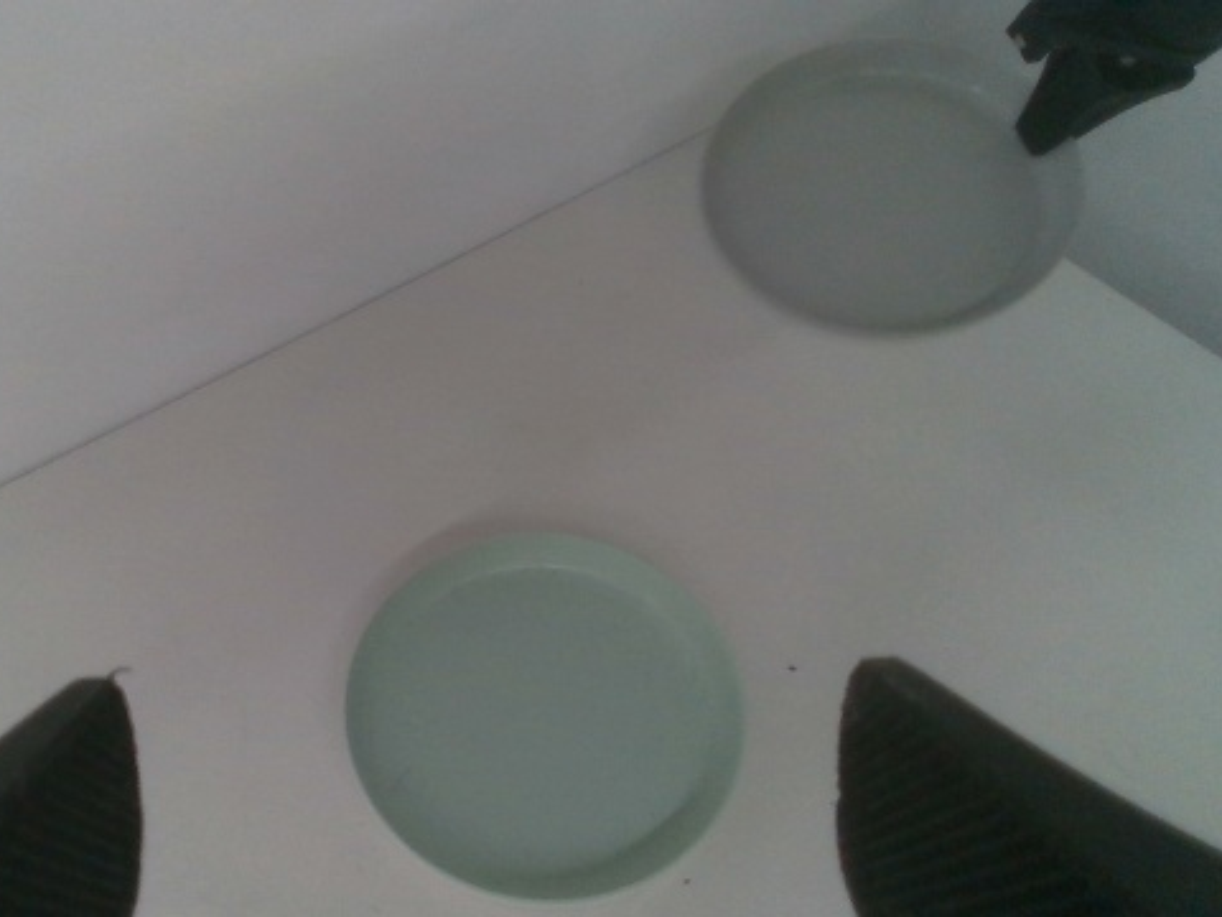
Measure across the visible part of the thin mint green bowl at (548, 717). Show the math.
Physical span ~ 19.0 cm
Opposite edges: (347, 717), (742, 717)
Span in pixels = 742 - 347 = 395 px
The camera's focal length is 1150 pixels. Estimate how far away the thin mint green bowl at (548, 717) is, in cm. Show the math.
Distance = focal length * physical span / span in pixels = 1150 * 19.0 / 395 = 55.3 cm
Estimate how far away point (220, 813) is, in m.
0.540
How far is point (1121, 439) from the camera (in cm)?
67.2
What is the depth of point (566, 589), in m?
0.610
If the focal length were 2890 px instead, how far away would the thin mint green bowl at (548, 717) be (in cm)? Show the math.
Distance = focal length * physical span / span in pixels = 2890 * 19.0 / 395 = 139.0 cm
